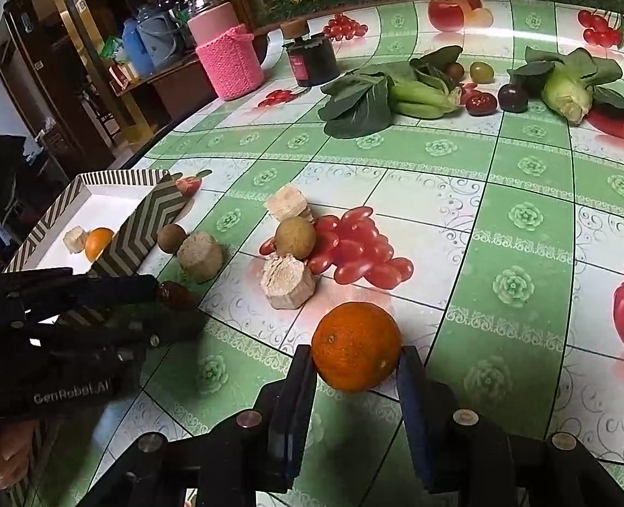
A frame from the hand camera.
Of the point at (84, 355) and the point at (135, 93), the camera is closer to the point at (84, 355).
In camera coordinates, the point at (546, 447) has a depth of 2.2 inches.
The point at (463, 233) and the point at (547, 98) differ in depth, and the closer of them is the point at (463, 233).
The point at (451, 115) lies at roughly 9.9 inches from the camera.
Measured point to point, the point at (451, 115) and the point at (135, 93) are 82.6 inches apart.
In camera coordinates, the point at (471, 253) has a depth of 6.2 inches.
